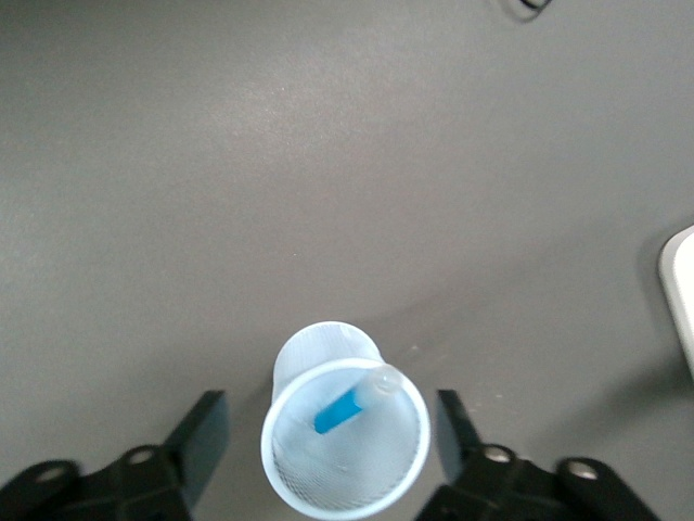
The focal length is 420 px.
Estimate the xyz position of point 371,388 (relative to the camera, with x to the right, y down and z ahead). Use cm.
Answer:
(1.3, 7.3, 24.3)

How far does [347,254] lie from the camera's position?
0.309m

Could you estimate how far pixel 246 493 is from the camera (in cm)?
30.6

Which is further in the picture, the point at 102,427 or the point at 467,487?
the point at 102,427

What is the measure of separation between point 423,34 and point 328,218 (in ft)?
0.510

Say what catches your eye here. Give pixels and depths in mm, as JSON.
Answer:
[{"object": "blue marker", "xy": [354, 398], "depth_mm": 263}]

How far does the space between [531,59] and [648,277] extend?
212mm

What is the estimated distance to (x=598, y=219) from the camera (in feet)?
1.146

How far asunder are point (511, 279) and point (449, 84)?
0.524 ft

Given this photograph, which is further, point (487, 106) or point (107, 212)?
point (487, 106)

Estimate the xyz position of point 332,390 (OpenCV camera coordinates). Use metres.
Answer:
(-0.012, 0.091, 0.297)

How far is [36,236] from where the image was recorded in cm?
26.8

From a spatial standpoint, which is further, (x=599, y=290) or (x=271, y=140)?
(x=599, y=290)

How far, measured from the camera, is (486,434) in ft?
1.117

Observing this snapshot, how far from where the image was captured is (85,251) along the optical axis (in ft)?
0.901

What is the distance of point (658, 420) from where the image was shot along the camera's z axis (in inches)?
14.72

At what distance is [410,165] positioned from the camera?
0.315m

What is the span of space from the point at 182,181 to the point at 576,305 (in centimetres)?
32.4
